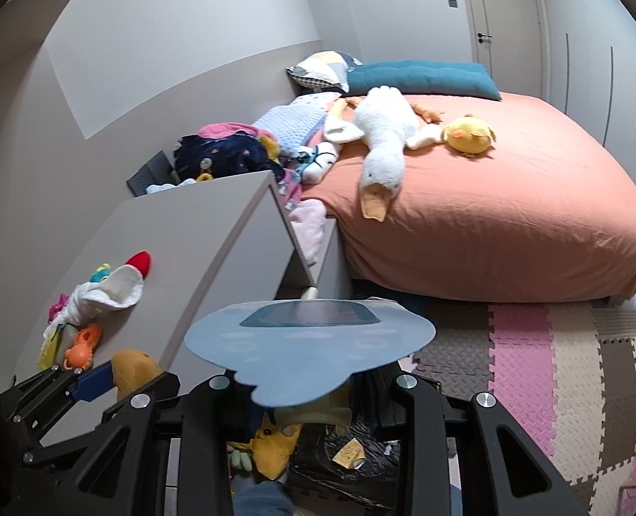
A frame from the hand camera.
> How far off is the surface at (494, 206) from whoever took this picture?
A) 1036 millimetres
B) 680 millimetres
B
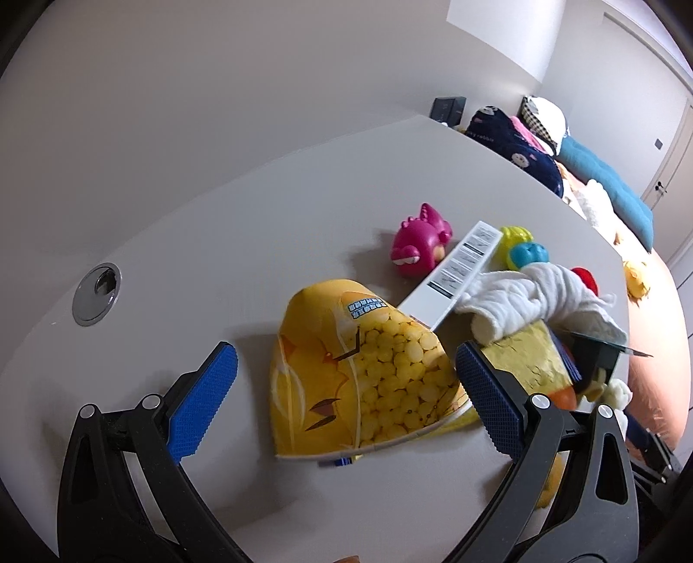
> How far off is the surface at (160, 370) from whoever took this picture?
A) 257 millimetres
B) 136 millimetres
B
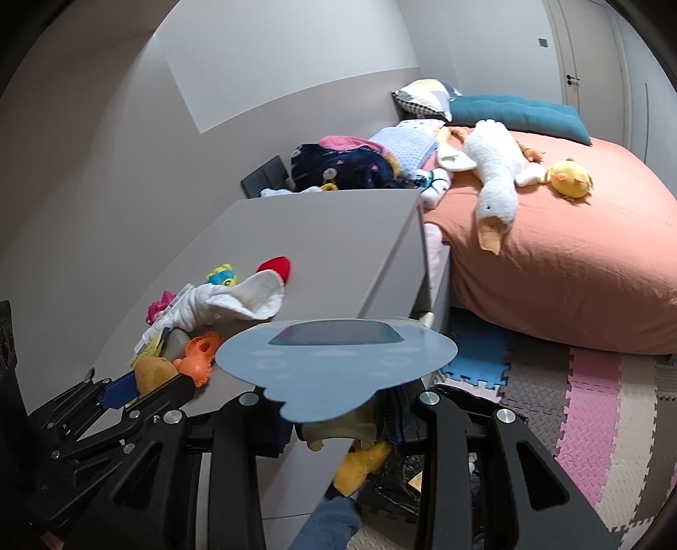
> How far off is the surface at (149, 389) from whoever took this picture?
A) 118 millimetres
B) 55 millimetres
A
